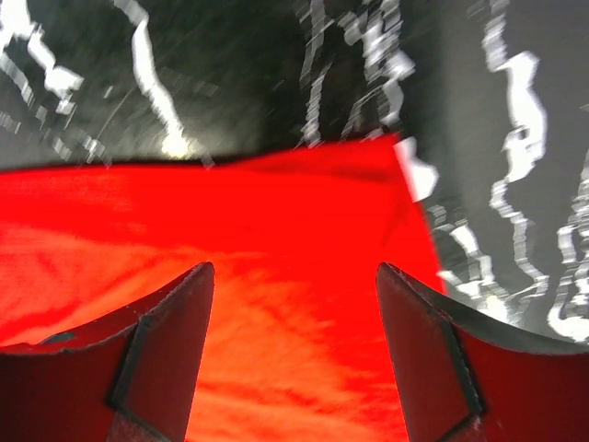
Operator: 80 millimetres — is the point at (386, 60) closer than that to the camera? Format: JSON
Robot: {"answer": false}
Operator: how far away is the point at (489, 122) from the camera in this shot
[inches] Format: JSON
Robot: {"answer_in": 5.9}
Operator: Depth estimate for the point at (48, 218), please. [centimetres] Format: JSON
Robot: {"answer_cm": 17.5}
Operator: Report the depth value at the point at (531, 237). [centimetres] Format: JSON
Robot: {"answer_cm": 17.4}
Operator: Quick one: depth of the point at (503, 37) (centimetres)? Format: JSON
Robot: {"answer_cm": 13.5}
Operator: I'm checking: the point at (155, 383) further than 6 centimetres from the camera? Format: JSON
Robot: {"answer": true}
